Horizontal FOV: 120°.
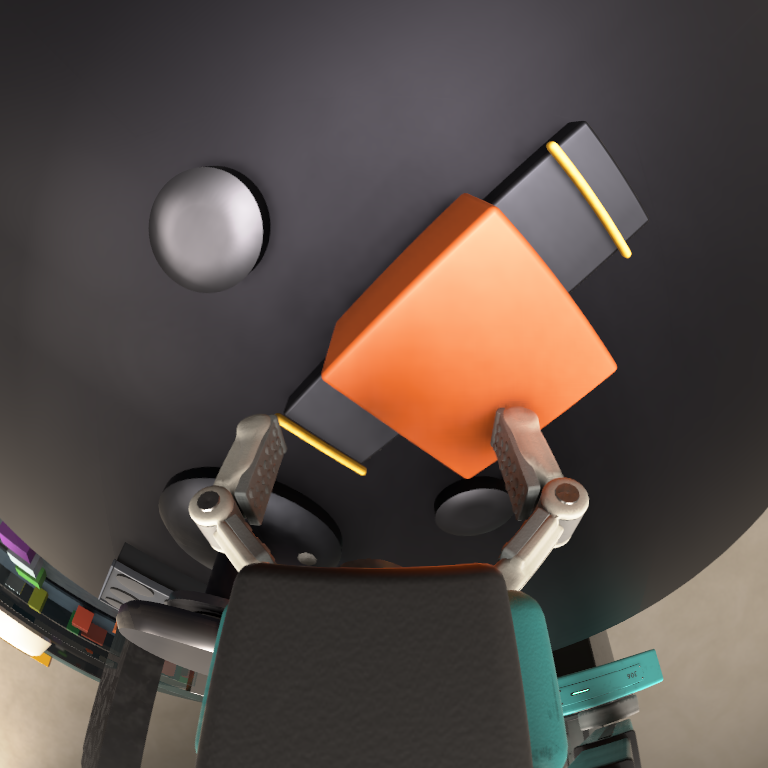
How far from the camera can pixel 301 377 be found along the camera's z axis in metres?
0.172

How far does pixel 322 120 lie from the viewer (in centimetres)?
10.8

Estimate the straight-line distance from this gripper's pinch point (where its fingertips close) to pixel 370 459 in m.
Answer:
0.089

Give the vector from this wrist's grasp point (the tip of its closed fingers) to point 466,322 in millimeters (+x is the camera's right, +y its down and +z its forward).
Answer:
(22, -31, -22)

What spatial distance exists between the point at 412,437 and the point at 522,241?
71 mm

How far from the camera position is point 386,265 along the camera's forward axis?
0.464 ft

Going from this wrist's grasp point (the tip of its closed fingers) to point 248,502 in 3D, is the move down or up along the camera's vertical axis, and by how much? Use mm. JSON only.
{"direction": "down", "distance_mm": 17}

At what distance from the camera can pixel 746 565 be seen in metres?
1.208

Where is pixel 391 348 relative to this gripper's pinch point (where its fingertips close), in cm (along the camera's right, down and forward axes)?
(0.1, -2.4, -1.7)

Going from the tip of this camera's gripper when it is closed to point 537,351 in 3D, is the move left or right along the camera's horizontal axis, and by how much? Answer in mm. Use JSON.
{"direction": "right", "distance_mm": 45}

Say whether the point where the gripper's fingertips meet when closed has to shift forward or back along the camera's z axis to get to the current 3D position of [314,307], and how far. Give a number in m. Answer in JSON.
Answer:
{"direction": "forward", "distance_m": 0.033}

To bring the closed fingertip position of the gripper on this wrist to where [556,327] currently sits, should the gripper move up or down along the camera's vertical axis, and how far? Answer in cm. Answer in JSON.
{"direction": "up", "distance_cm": 3.1}

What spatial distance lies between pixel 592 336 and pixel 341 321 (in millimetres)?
86

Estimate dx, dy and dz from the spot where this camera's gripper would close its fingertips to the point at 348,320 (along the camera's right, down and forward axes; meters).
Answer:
(-0.013, -0.036, 0.005)

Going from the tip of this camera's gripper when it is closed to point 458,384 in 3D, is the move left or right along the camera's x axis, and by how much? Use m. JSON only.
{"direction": "right", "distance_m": 0.022}

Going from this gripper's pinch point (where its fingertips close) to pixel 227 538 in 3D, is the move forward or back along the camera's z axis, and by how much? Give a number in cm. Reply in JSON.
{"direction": "back", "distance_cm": 4.2}

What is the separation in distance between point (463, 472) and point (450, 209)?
93 millimetres

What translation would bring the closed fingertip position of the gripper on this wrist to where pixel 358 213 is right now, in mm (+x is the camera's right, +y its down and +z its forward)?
(-11, -79, 10)

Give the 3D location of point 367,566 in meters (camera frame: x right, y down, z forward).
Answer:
(-0.002, 0.021, 0.040)

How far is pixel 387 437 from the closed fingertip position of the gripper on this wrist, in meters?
0.058
